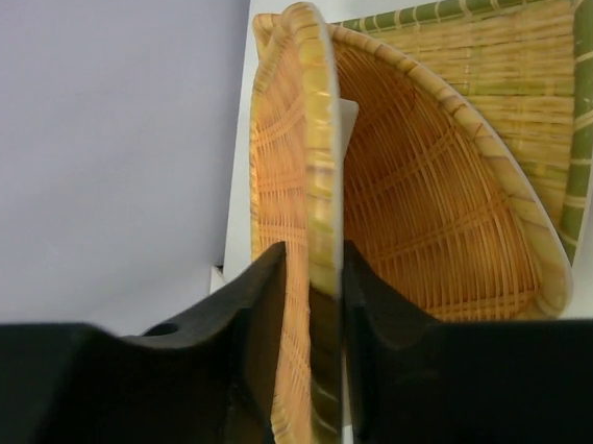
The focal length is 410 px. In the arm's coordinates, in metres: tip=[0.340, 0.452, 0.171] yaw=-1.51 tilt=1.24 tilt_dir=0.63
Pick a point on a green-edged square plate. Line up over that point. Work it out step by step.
Green-edged square plate: at (513, 48)
Spot straight below the gripper: (458, 240)
Offset right in the picture ~ 0.029 m
Offset up in the picture ~ 0.082 m
Picture right, in the arm's axes = (cos(yaw), sin(yaw)) = (cos(-1.51), sin(-1.51)) = (0.061, -0.998)
Picture up, in the arm's axes = (-sin(yaw), cos(yaw)) = (0.998, 0.061)
Move = offset right * picture right + offset up * picture up = 0.029 * (0.061, -0.998) + 0.082 * (0.998, 0.061) = (0.084, -0.024) m
Target = tip + move = (0.340, 0.452) + (0.084, -0.024) = (0.424, 0.428) m
Length of the move = sqrt(0.084**2 + (-0.024)**2) = 0.087 m
Lined up before moving (within 0.02 m)? 0.087 >= 0.02, so no
